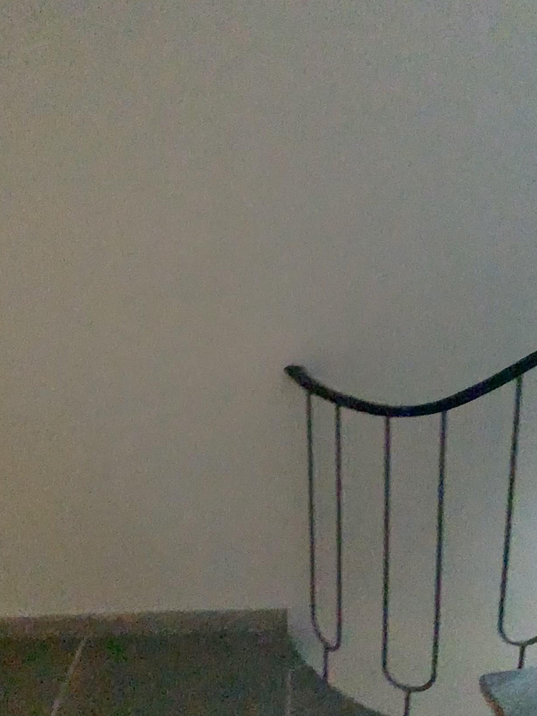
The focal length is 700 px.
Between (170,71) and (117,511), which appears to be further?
(117,511)

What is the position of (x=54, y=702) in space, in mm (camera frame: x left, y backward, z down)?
(626, -2048, 1009)

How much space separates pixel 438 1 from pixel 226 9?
1.79 feet

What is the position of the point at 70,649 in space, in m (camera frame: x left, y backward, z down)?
(0.63, -2.24, 0.93)

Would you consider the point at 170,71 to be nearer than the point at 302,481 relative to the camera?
Yes

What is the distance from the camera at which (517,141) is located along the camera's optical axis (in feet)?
6.27

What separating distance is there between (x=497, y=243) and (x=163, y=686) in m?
1.62

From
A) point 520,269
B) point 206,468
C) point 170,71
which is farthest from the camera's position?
point 206,468

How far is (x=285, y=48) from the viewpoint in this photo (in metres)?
1.85

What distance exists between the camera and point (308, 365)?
2.10m

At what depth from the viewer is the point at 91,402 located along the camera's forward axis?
213 centimetres

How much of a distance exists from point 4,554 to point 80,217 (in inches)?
44.4

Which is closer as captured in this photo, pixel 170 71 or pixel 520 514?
pixel 170 71

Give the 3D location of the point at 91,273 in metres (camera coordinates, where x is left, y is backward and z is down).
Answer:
(0.51, -2.02, -0.24)

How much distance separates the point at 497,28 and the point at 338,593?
172cm

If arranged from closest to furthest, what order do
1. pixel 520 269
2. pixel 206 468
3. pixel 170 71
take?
1. pixel 170 71
2. pixel 520 269
3. pixel 206 468

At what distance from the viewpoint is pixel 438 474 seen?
219 centimetres

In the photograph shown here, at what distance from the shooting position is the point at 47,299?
6.71 ft

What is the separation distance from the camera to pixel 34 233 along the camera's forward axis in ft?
6.53

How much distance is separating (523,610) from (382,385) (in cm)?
91

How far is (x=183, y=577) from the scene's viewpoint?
7.55ft

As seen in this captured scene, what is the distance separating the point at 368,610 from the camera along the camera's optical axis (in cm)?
233

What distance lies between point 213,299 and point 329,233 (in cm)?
38
